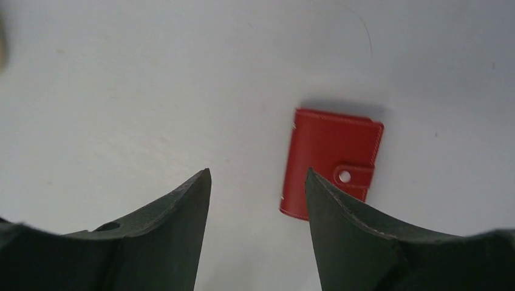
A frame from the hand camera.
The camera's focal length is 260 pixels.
The distance from the gripper fingertips to the small red folding card holder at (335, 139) is what? Report lengths in cm. Digits only.
Answer:
11.0
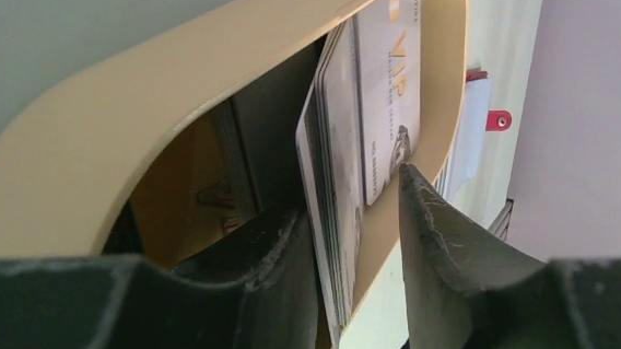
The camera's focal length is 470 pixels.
The distance from the gripper fingertips to the beige tray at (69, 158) is what? Report lengths in cm. Digits only.
Answer:
8.9
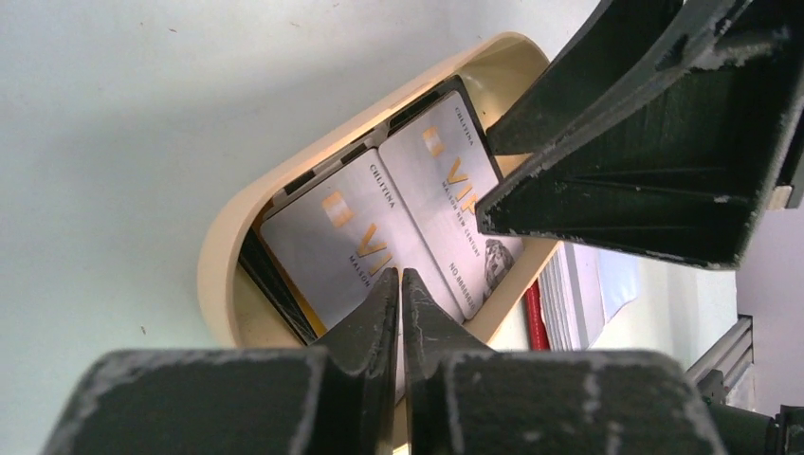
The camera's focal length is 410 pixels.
The distance from the gripper fingertips to the beige tray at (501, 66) is what? Report lengths in cm. Digits only.
Answer:
11.2
